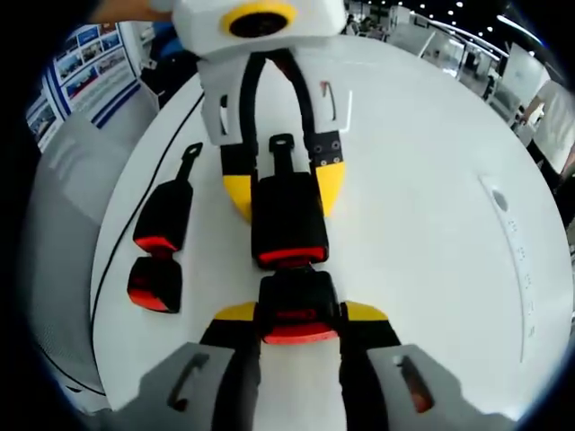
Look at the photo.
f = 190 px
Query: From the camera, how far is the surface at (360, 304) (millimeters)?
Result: 97
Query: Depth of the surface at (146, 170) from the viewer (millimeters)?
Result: 221
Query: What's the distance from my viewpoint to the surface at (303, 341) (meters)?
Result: 0.101
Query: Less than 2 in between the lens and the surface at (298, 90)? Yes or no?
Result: No
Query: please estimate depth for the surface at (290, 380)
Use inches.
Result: 4.0
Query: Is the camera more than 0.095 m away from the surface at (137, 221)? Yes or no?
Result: Yes
